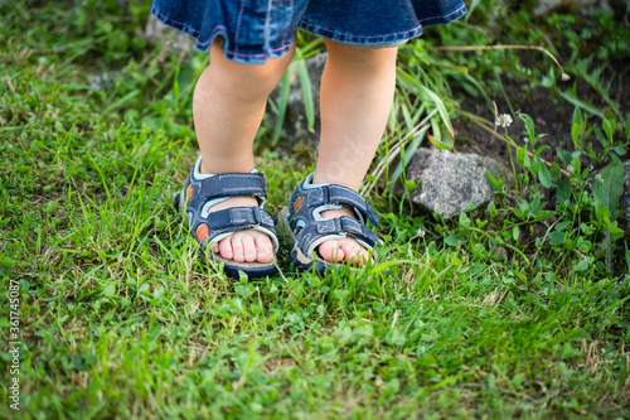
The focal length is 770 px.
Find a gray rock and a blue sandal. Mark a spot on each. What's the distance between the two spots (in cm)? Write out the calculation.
Gray rock: pixel (452, 180), depth ≈ 72.7 cm
Blue sandal: pixel (228, 217), depth ≈ 62.8 cm
Gap in the image plane ≈ 20.4 cm
Depth gap = 72.7 − 62.8 = 9.9 cm
Distance = √(gap in the image plane² + depth gap²) = √(20.4² + 9.9²) = 22.7 cm
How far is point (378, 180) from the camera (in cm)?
77.1
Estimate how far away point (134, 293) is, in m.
0.601
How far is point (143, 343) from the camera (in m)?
0.549
